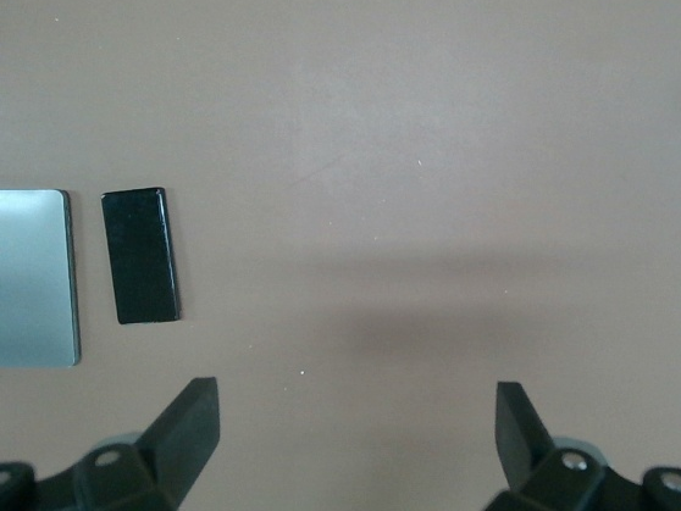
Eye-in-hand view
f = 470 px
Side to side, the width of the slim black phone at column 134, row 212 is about 7.4 cm.
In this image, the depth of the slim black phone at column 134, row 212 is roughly 53.9 cm.
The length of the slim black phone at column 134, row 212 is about 15.3 cm.
